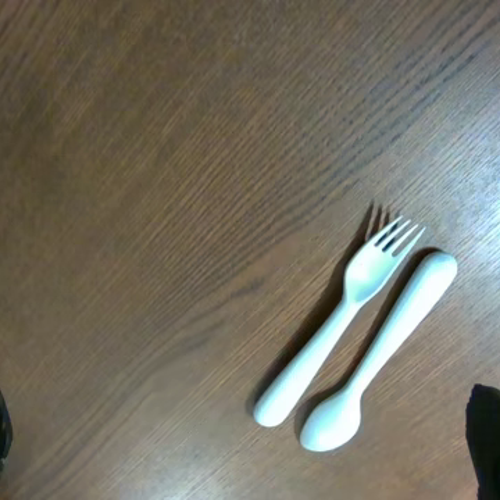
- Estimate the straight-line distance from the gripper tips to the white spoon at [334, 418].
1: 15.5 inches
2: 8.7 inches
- 2
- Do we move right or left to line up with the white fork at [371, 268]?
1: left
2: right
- 2
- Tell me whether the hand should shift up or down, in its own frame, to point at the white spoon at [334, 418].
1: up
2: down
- 2
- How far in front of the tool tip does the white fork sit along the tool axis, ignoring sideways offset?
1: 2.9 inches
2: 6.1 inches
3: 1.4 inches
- 2
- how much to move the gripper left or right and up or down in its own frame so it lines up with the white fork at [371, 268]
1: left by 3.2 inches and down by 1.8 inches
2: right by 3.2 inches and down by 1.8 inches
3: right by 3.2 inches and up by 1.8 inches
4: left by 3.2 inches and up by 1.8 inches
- 2
